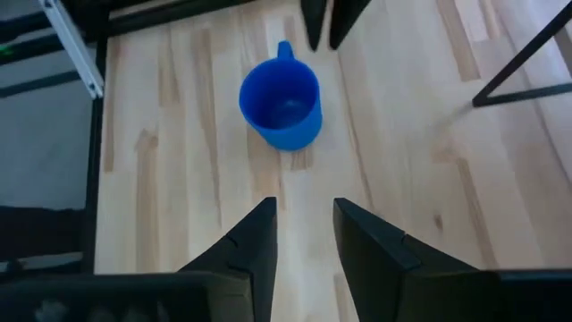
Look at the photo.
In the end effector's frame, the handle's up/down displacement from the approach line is 6.0 centimeters up.
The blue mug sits 28.9 centimeters from the gripper's fingertips.
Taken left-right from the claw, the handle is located 1.2 centimeters to the left.
